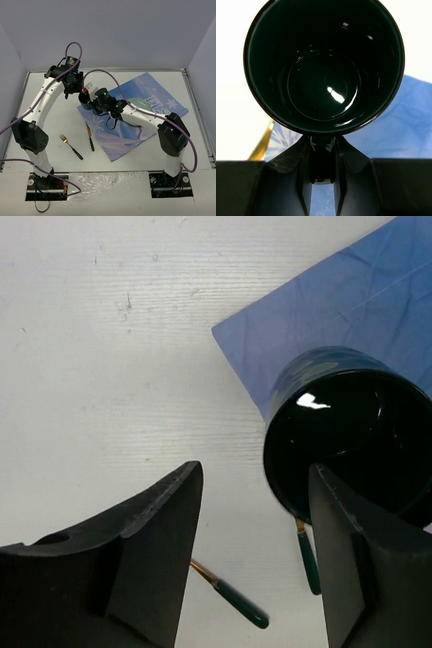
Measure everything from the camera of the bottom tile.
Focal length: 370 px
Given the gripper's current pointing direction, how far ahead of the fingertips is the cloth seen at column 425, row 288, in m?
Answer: 0.22 m
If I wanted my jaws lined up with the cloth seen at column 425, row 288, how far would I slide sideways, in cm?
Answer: 14 cm to the right
